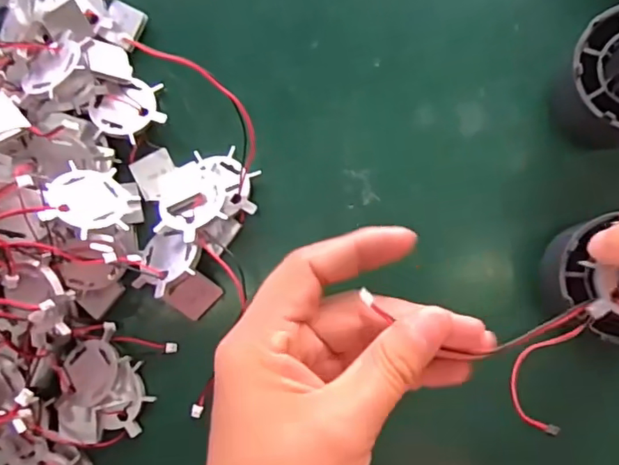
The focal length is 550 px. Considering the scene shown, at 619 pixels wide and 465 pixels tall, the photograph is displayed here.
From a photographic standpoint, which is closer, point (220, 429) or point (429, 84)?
point (220, 429)

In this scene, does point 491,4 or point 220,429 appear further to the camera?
point 491,4

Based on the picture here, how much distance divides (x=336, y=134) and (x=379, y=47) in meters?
0.048

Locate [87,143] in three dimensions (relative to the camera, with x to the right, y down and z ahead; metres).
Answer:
(-0.109, -0.043, 0.268)

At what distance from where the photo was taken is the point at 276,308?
0.608ft

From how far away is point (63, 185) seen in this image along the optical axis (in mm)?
248

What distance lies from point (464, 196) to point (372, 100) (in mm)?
65

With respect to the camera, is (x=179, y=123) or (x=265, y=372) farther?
(x=179, y=123)

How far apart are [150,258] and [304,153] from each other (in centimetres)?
9.1

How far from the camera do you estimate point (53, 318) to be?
0.766ft

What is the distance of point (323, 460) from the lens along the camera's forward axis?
162 mm

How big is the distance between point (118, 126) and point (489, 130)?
0.181 meters

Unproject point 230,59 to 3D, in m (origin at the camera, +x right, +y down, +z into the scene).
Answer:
(-0.039, -0.086, 0.277)

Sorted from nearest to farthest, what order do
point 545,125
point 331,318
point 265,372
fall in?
point 265,372
point 331,318
point 545,125

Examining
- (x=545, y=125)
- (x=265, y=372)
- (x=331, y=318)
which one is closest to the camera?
(x=265, y=372)

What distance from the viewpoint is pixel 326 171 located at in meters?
0.269

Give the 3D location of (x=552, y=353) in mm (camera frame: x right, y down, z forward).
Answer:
(130, 64, 290)

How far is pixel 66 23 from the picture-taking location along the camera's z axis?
0.263 metres

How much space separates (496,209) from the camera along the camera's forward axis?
261mm

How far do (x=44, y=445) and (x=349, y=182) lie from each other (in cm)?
19.8

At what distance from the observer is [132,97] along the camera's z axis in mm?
273

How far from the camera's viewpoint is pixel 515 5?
10.46 inches

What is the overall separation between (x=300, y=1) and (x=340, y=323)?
0.550 feet
